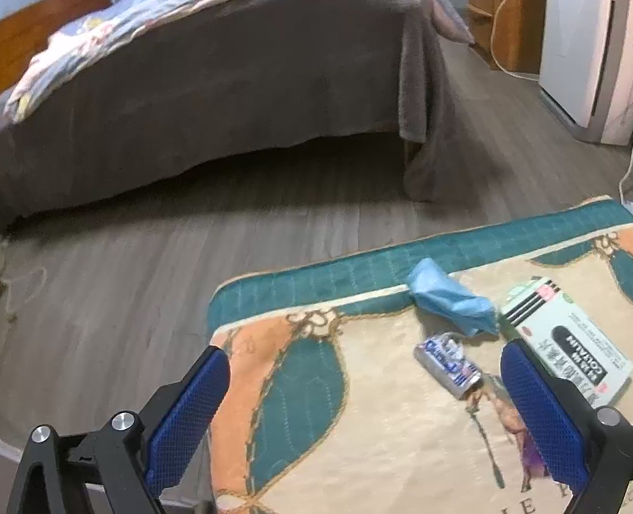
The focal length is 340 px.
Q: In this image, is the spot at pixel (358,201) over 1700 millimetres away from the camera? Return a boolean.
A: false
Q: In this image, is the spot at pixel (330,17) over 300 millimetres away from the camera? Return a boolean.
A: true
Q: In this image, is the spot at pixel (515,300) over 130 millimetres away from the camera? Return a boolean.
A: true
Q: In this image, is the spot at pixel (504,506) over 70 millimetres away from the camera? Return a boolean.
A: true
